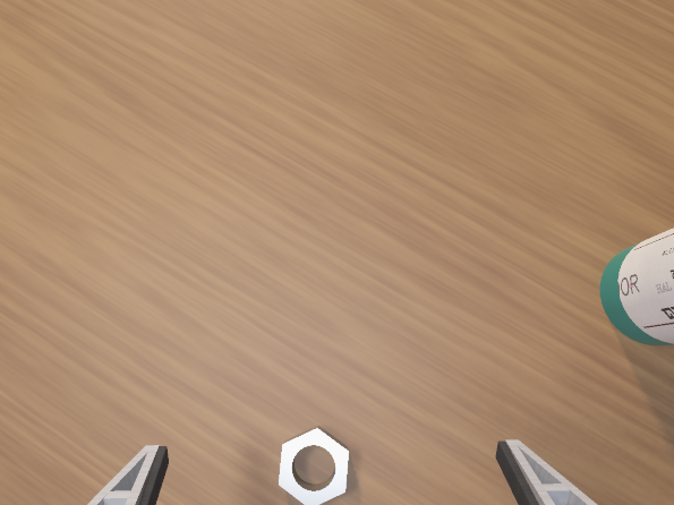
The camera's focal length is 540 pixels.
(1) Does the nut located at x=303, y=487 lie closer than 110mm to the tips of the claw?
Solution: yes
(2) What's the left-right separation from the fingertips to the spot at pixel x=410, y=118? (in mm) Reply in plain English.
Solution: With respect to the gripper tips, the lateral displacement of the spot at pixel x=410, y=118 is 41mm right.
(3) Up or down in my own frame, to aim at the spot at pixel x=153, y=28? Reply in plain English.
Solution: Per the wrist feed, pointing the jaws at the spot at pixel x=153, y=28 needs a move up.
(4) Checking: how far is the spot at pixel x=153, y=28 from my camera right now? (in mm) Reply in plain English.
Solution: In camera coordinates, the spot at pixel x=153, y=28 has a depth of 260mm.
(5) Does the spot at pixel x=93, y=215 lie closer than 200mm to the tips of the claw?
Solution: yes
